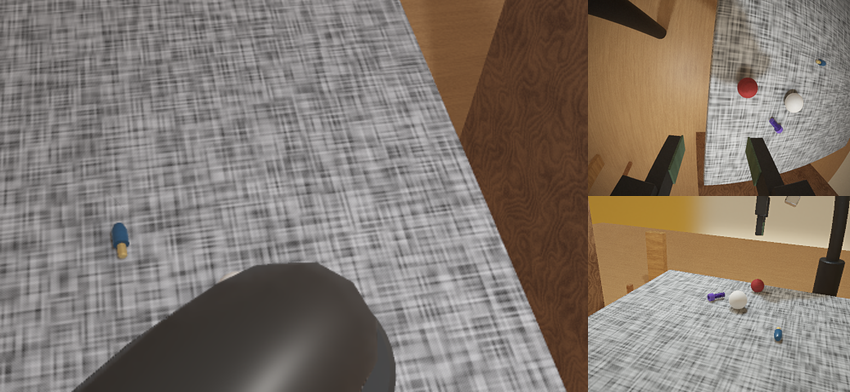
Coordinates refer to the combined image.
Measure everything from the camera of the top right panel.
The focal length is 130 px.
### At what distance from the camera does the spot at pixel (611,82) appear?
82.6 centimetres

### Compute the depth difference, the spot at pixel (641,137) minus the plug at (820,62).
79.6 centimetres

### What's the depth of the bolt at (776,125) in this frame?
25.9 centimetres

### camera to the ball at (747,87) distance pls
19.8 centimetres

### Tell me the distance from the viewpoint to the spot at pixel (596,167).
87.9 centimetres

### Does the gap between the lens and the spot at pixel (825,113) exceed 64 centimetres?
no

